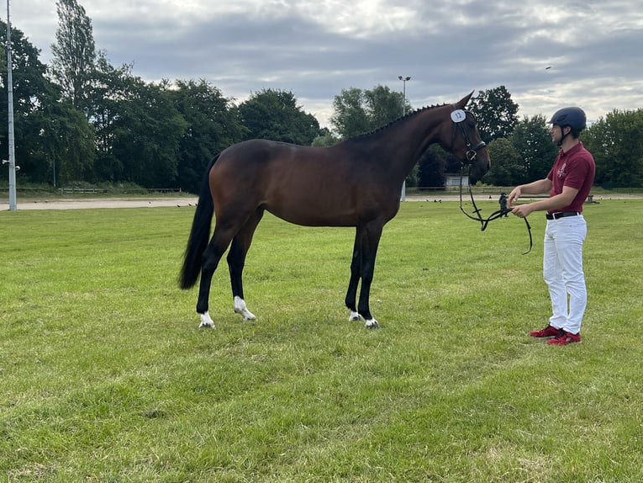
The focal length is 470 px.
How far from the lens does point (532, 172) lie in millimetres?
75217

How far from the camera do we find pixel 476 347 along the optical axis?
5052mm

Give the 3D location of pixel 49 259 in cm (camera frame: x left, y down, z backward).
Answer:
(634, 42, -1090)

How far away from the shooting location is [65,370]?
4271 millimetres

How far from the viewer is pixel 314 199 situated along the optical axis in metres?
6.02

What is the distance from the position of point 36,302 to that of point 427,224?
16.0 metres

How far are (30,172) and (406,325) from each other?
5729 centimetres

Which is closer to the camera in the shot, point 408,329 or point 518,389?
point 518,389

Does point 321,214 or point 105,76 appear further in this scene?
point 105,76

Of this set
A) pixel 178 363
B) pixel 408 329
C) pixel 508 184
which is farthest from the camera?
pixel 508 184

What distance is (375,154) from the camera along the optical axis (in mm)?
6211

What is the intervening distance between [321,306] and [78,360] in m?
3.34

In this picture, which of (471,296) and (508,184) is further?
(508,184)

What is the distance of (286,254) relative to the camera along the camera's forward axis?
1175 cm

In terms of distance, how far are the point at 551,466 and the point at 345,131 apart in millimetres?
63089

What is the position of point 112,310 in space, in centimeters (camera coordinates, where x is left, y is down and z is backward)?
(293, 96, -656)

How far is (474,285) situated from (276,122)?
75105 mm

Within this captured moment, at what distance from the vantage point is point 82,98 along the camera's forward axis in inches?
2249

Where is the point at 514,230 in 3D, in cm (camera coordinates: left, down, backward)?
(-712, -39, -1724)

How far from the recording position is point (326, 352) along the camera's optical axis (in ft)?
16.1

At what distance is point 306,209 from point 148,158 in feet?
196

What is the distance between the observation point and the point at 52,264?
1015 centimetres

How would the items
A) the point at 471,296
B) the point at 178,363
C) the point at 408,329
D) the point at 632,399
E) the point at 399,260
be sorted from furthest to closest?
the point at 399,260, the point at 471,296, the point at 408,329, the point at 178,363, the point at 632,399
